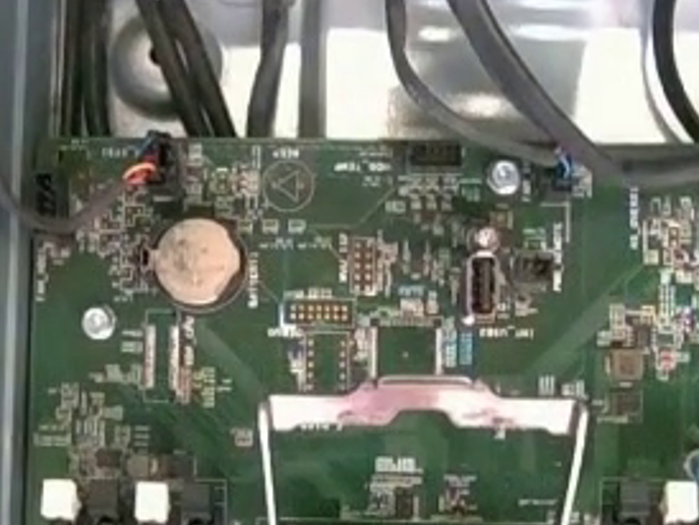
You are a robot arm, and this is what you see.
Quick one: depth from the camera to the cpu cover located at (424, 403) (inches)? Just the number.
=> 9.0
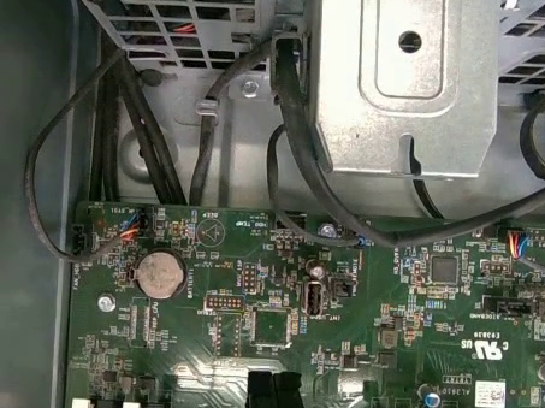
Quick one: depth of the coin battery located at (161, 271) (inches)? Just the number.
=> 7.9
